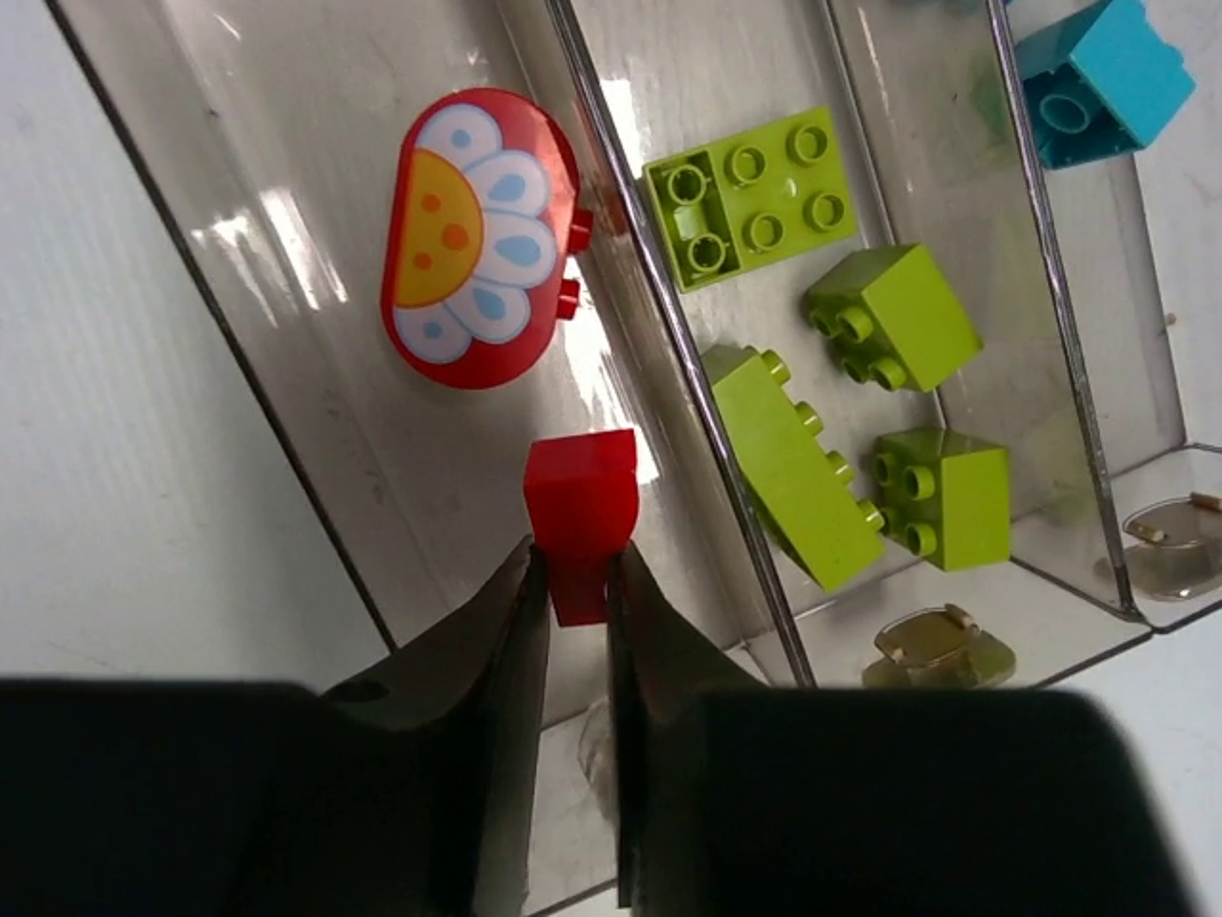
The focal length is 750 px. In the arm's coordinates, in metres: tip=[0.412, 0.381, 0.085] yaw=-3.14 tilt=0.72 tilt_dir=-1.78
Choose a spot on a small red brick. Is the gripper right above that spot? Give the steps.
Small red brick: pixel (577, 501)
Where the gripper would land: (580, 553)
Gap right in the image ≈ -0.003 m
Gap up in the image ≈ 0.014 m
Image right, in the arm's axes = (cos(yaw), sin(yaw)) = (cos(-3.14), sin(-3.14)) = (-1.000, -0.002)
Image up, in the arm's axes = (-sin(yaw), cos(yaw)) = (0.002, -1.000)
Move = gap right × image right + gap up × image up = -0.003 × (-1.000, -0.002) + 0.014 × (0.002, -1.000) = (0.003, -0.014) m
Goal = tip + move = (0.412, 0.381) + (0.003, -0.014) = (0.415, 0.367) m
Distance to move = √(0.003² + (-0.014)²) = 0.014 m
Lined up (within 0.02 m)? 0.014 < 0.02, so yes
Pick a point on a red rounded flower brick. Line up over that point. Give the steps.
Red rounded flower brick: pixel (478, 237)
Where the gripper would land: (580, 553)
Gap right in the image ≈ -0.019 m
Gap up in the image ≈ 0.062 m
Image right, in the arm's axes = (cos(yaw), sin(yaw)) = (cos(-3.14), sin(-3.14)) = (-1.000, -0.002)
Image up, in the arm's axes = (-sin(yaw), cos(yaw)) = (0.002, -1.000)
Move = gap right × image right + gap up × image up = -0.019 × (-1.000, -0.002) + 0.062 × (0.002, -1.000) = (0.019, -0.062) m
Goal = tip + move = (0.412, 0.381) + (0.019, -0.062) = (0.431, 0.319) m
Distance to move = √(0.019² + (-0.062)²) = 0.065 m
Lined up before the move (within 0.02 m)? 0.065 ≥ 0.02, so no
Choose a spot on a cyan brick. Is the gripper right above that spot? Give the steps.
Cyan brick: pixel (1102, 79)
Where the gripper would land: (580, 553)
Gap right in the image ≈ 0.126 m
Gap up in the image ≈ 0.103 m
Image right, in the arm's axes = (cos(yaw), sin(yaw)) = (cos(-3.14), sin(-3.14)) = (-1.000, -0.002)
Image up, in the arm's axes = (-sin(yaw), cos(yaw)) = (0.002, -1.000)
Move = gap right × image right + gap up × image up = 0.126 × (-1.000, -0.002) + 0.103 × (0.002, -1.000) = (-0.126, -0.103) m
Goal = tip + move = (0.412, 0.381) + (-0.126, -0.103) = (0.286, 0.278) m
Distance to move = √((-0.126)² + (-0.103)²) = 0.163 m
Lined up (within 0.02 m)? 0.163 ≥ 0.02, so no
